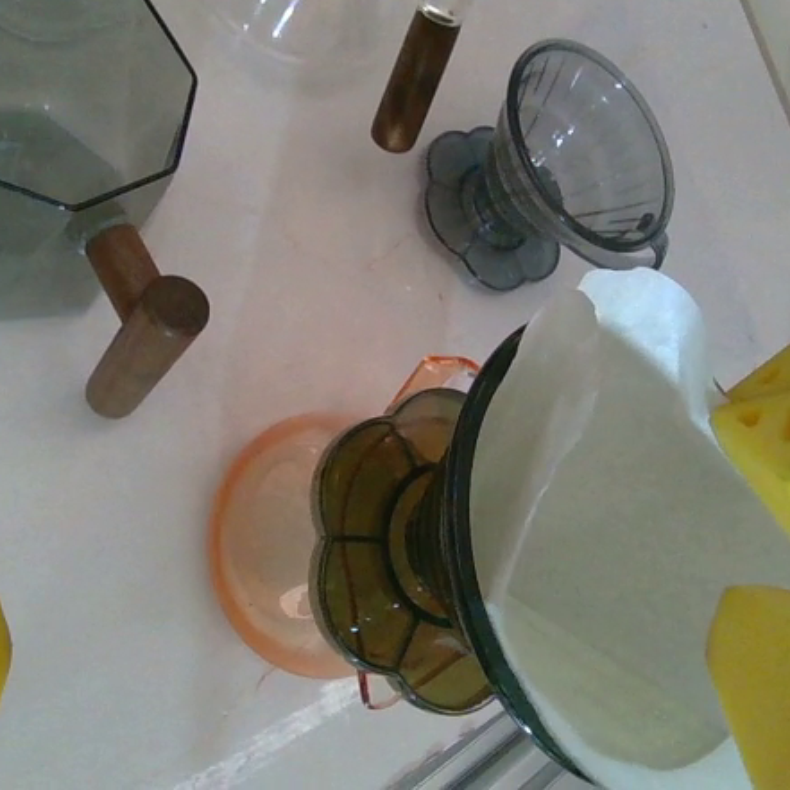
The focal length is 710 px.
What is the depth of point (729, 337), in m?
0.483
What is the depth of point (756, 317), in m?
0.505
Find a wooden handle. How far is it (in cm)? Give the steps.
Position in the image: (427, 47)
Edges: (388, 149), (437, 22)
Apparent span = sqrt((437 - 388)**2 + (149 - 22)**2) = 136 px
Actual span ~ 5.7 cm
Depth = focal length * actual span / apparent span = 710 * 5.7 / 136 = 29.8 cm
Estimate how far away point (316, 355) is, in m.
0.318
